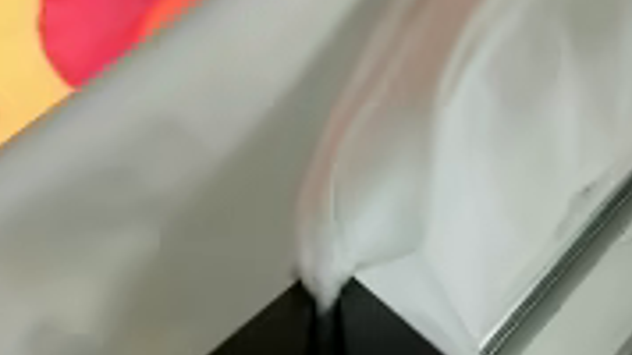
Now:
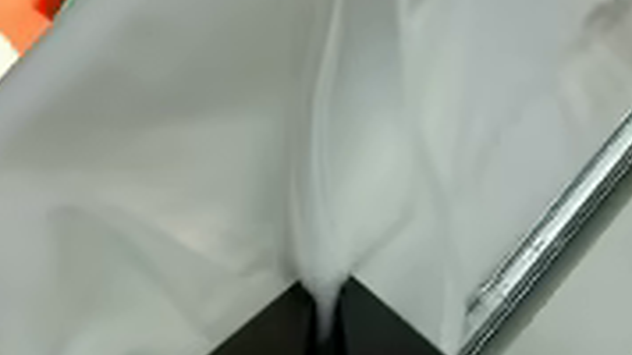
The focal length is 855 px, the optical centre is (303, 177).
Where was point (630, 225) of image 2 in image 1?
out of view
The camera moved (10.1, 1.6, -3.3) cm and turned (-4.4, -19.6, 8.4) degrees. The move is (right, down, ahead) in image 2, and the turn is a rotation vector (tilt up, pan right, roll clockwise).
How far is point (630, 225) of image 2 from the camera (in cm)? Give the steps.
Same point in image 1: out of view, so can't triangulate
Estimated depth ≈ 40.2 cm
